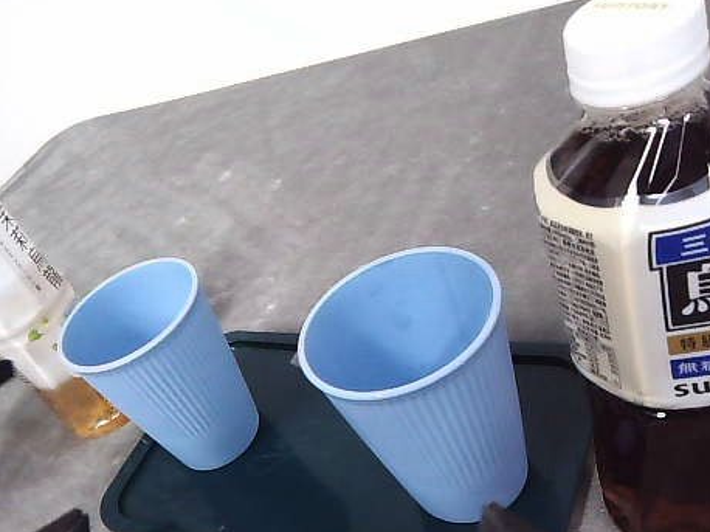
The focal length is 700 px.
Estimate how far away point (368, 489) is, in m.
0.35
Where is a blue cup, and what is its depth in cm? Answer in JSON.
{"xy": [403, 345], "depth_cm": 32.3}
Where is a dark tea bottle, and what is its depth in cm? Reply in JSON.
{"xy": [651, 194], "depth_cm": 17.1}
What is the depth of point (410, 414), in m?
0.26
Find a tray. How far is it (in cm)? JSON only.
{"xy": [304, 515], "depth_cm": 36.0}
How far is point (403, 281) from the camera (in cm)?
30.7
